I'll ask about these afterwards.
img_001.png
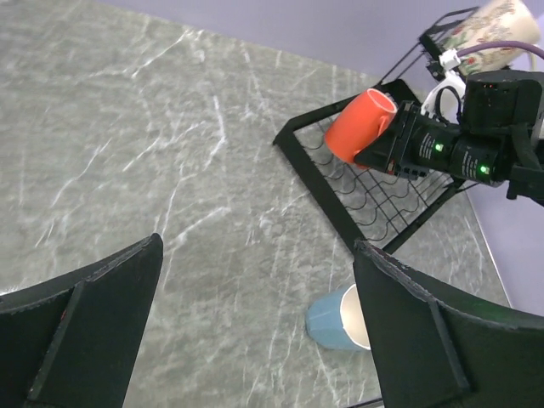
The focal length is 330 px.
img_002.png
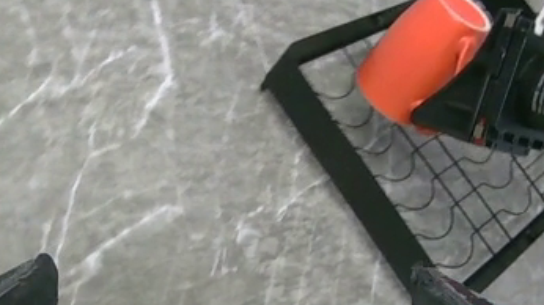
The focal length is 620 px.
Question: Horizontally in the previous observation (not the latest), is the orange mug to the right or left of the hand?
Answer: right

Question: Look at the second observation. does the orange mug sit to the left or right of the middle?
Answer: right

